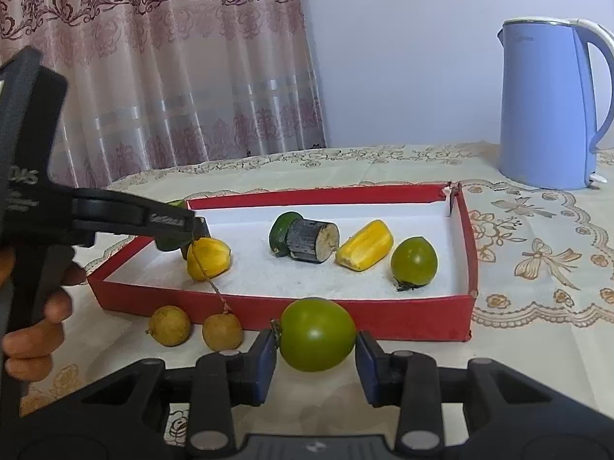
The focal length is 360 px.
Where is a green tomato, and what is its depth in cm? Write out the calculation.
Position in the image: (316, 327)
Endpoints: (316, 371), (319, 298)
Size in pixels = sqrt((319 - 316)**2 + (371 - 298)**2) = 73 px
Actual size ~ 3.0 cm
Depth = focal length * actual size / size in pixels = 360 * 3.0 / 73 = 14.8 cm
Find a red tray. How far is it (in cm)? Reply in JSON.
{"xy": [410, 314], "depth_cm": 20.3}
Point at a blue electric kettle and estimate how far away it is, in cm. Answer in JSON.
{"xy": [549, 133], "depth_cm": 38.1}
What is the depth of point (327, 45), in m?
1.270
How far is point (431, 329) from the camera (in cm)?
20.6
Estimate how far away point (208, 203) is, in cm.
43.2
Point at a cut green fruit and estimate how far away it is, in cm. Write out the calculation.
Position in the image: (278, 232)
Endpoints: (275, 255), (290, 211)
Size in pixels = sqrt((290 - 275)**2 + (255 - 211)**2) = 46 px
Actual size ~ 4.5 cm
Depth = focal length * actual size / size in pixels = 360 * 4.5 / 46 = 35.2 cm
